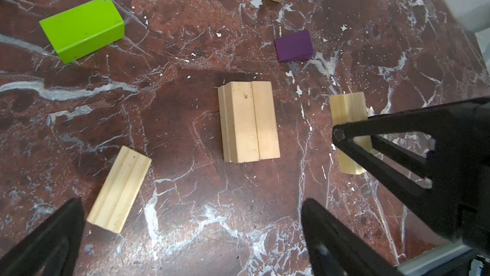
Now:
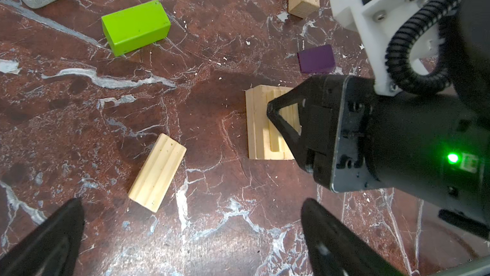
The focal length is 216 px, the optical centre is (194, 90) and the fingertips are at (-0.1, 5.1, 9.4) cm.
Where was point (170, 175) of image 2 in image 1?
[134, 191]
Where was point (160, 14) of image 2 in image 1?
[110, 12]
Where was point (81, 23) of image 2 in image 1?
[22, 29]
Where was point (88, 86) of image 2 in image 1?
[35, 101]
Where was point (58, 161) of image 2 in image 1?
[4, 189]
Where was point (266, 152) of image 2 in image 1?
[240, 154]
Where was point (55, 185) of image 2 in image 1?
[3, 216]
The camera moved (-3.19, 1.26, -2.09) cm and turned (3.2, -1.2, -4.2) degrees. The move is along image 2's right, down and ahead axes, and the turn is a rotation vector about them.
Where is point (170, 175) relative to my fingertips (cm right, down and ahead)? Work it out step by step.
Match in image 1: (134, 191)
Lens distortion: small
Corrected for the turn = (134, 191) rotated by (-3.2, 1.2, 4.2) degrees = (129, 201)
Disparity in x = 129 - 170 = -41 px
Pixels from centre = 129 - 194 = -65 px
Depth = (focal length · move right - pixels from centre · move ahead) / disparity = (216 · (-3.19) - (-65) · (-2.09)) / (-41) = (-689.04 - 135.85) / (-41) = -824.89 / (-41) = 20.1 cm
Right of the camera ≈ -2.3 cm
Down from the camera ≈ 7.5 cm
Offset = (right, down, depth) - fingertips = (-2.3, 7.5, 20.1) - (-0.1, 5.1, 9.4) = (-2.2, 2.4, 10.7) cm
Between the fingers? no
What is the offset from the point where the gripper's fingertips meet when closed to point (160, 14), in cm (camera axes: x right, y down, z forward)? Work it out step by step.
Match in image 1: (110, 12)
Lens distortion: small
Corrected for the turn = (110, 12) rotated by (-3.2, 1.2, 4.2) degrees = (122, 20)
Disparity in x = 122 - 160 = -38 px
Pixels from centre = 122 - 194 = -72 px
Depth = (focal length · move right - pixels from centre · move ahead) / disparity = (216 · (-3.19) - (-72) · (-2.09)) / (-38) = (-689.04 - 150.48) / (-38) = -839.52 / (-38) = 22.1 cm
Right of the camera ≈ -3.5 cm
Down from the camera ≈ -7.3 cm
Offset = (right, down, depth) - fingertips = (-3.5, -7.3, 22.1) - (-0.1, 5.1, 9.4) = (-3.4, -12.4, 12.7) cm
Between the fingers? no
